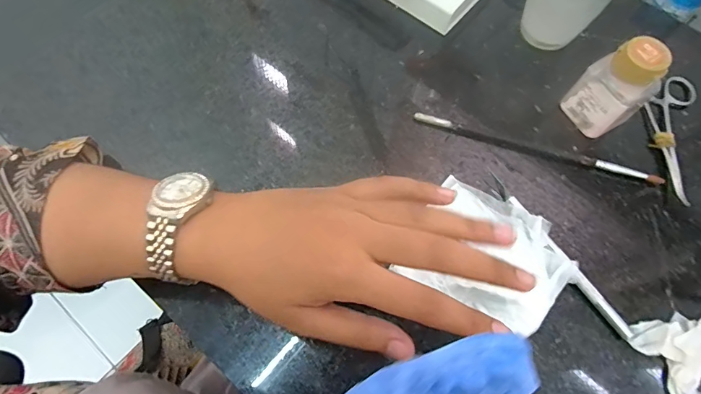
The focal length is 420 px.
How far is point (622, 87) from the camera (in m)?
0.289
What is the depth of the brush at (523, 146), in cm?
32.4
